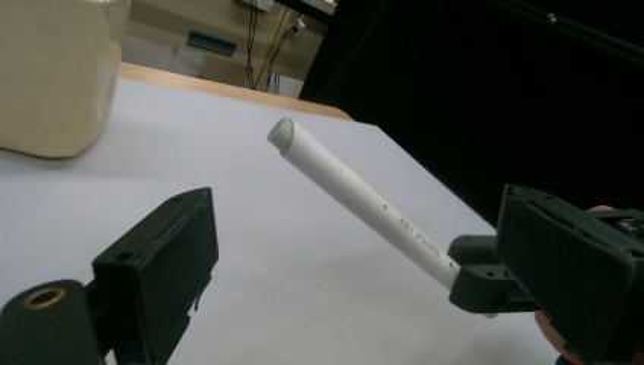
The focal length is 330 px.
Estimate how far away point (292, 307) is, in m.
0.21
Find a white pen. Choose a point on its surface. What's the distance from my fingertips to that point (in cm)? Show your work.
Where the fingertips would meet: at (350, 204), depth ≈ 11.4 cm
White pen: at (303, 151), depth ≈ 11.5 cm
Forward = object depth - fingertip depth = 11.5 - 11.4 = 0.1 cm
Right of the fingertips ≈ -1.6 cm
Down from the fingertips ≈ -1.8 cm
Total distance = sqrt(forward^2 + right^2 + down^2) = sqrt(0.1^2 + (-1.6)^2 + (-1.8)^2) = 2.4 cm
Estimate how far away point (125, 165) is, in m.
0.25
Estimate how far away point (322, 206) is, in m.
0.33
